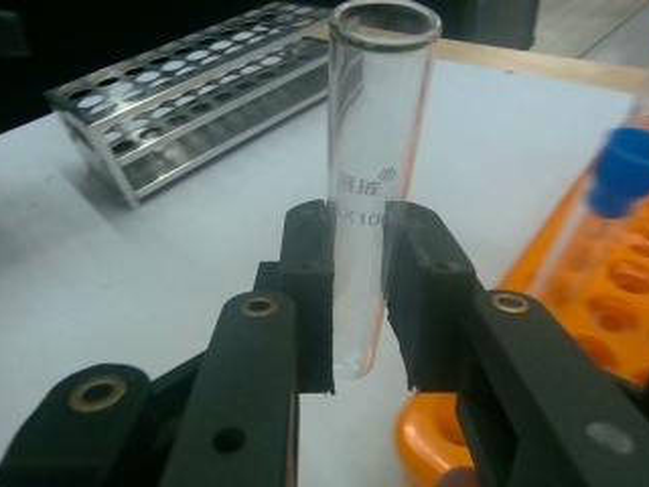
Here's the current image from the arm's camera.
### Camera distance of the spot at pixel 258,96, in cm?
37.5

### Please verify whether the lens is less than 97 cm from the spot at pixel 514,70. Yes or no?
yes

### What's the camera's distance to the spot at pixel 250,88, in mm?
373

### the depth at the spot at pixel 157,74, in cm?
34.7

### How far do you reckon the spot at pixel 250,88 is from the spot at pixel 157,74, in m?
0.074

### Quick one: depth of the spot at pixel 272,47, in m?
0.363

